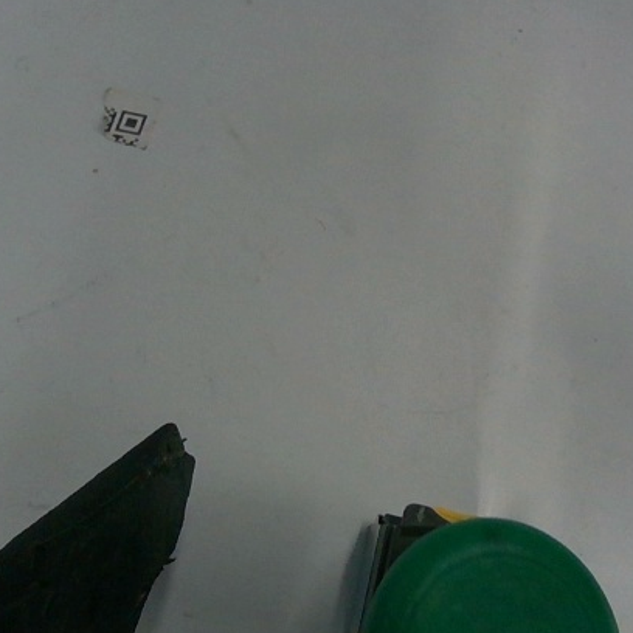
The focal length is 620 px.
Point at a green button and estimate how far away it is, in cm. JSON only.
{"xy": [486, 591], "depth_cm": 8.0}
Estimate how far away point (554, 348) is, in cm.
18.5
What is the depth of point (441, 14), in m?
0.224
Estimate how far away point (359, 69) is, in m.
0.211
